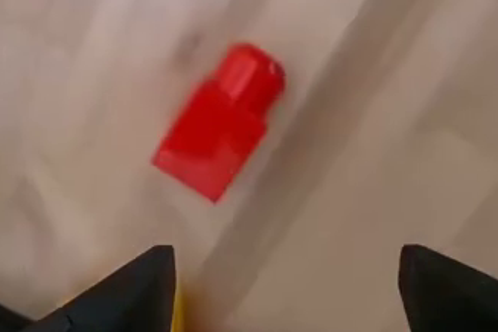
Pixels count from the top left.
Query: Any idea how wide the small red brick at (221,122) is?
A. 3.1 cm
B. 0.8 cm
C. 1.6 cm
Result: A.
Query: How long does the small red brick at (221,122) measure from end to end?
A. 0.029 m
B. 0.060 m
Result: B.
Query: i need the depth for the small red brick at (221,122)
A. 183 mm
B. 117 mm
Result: A.
